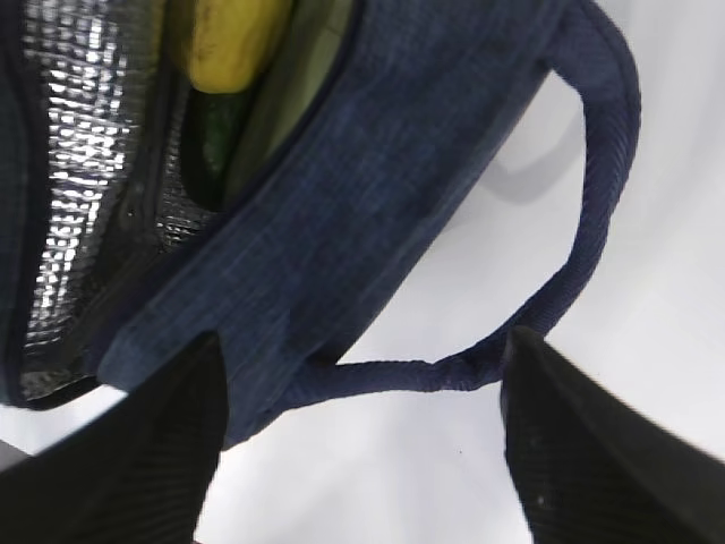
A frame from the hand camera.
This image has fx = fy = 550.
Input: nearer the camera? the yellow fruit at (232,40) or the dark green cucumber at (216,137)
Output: the yellow fruit
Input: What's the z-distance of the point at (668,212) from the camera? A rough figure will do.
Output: 230 millimetres
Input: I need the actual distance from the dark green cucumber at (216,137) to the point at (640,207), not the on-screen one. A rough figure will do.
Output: 174 millimetres
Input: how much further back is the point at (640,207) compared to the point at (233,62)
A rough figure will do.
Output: 62 millimetres
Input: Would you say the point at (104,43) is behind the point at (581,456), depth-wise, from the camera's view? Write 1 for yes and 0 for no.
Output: 1
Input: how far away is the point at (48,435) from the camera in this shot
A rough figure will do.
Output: 401 millimetres
